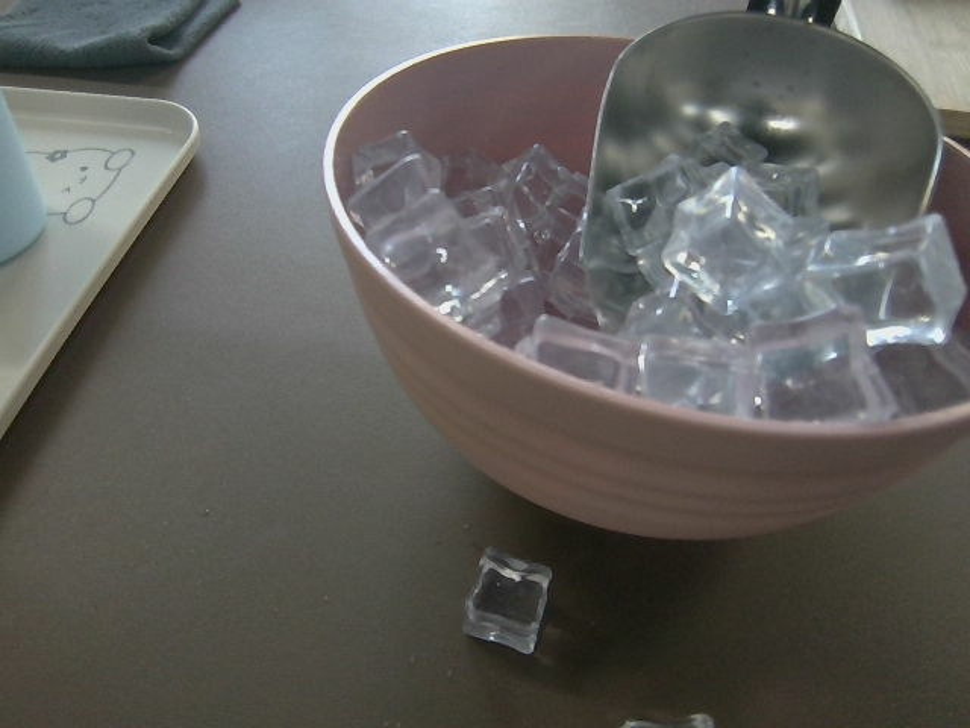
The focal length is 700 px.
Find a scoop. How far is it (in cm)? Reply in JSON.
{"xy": [829, 106], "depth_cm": 22.8}
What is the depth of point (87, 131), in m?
0.381
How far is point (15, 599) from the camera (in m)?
0.223
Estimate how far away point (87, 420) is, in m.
0.266
